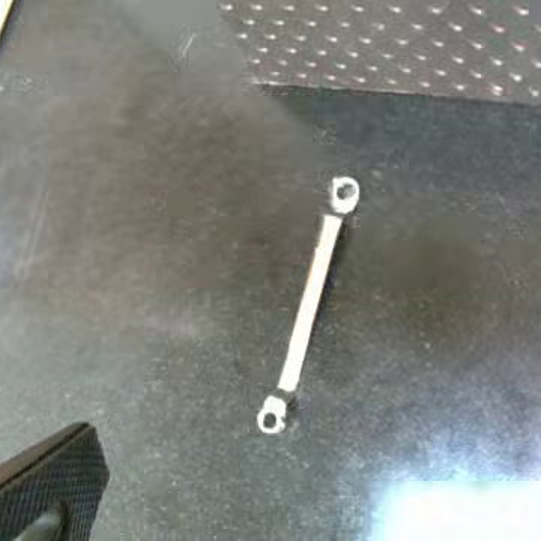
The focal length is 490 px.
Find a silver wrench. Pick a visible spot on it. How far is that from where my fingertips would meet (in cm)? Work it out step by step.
Where the fingertips would meet: at (327, 452), depth ≈ 9.6 cm
Silver wrench: at (308, 307), depth ≈ 36.9 cm
Ahead = object depth − fingertip depth = 36.9 − 9.6 = 27.3 cm
Right of the fingertips ≈ -1.3 cm
Down from the fingertips ≈ -0.9 cm
Distance = √(ahead² + right² + down²) = √(27.3² + (-1.3)² + (-0.9)²) = 27.3 cm
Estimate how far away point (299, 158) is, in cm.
41.2
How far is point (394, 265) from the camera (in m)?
0.360
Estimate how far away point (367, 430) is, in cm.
33.3
